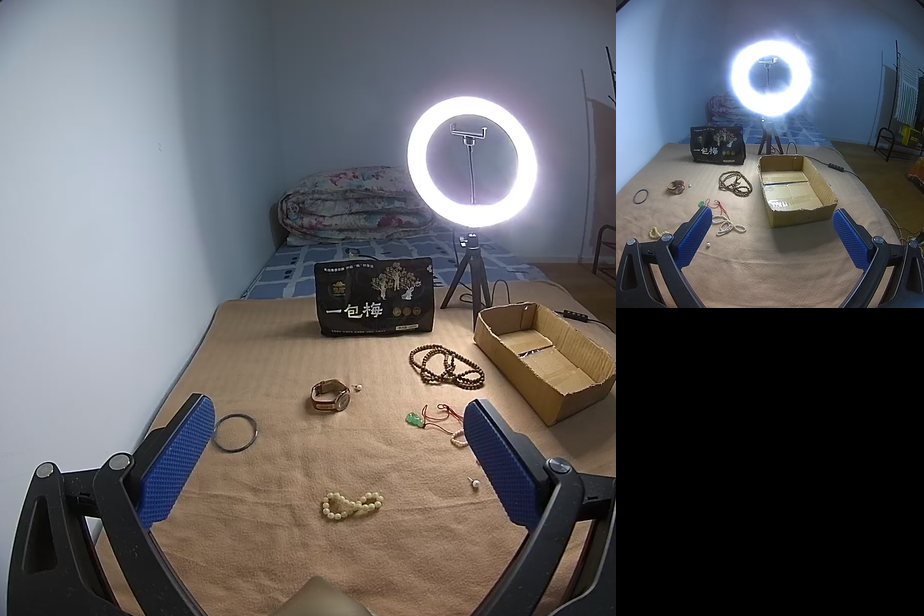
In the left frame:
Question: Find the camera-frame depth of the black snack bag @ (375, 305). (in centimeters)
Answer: 60.8 cm

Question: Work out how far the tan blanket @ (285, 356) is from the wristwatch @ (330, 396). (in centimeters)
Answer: 14.5 cm

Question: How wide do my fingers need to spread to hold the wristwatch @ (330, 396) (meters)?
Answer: 0.063 m

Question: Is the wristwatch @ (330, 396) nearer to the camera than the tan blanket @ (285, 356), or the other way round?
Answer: the wristwatch

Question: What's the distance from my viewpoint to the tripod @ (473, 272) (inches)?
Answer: 23.2 in

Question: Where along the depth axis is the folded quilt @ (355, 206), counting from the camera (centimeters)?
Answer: 129.1 cm

